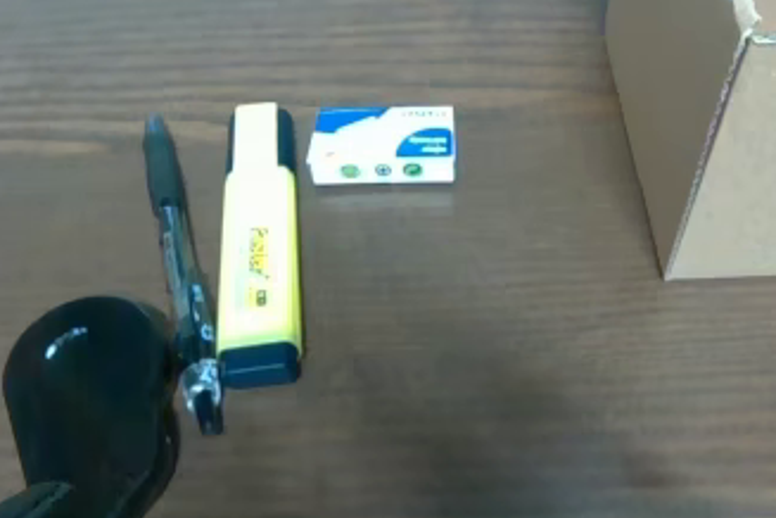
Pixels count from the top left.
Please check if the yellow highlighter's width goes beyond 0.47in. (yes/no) Yes
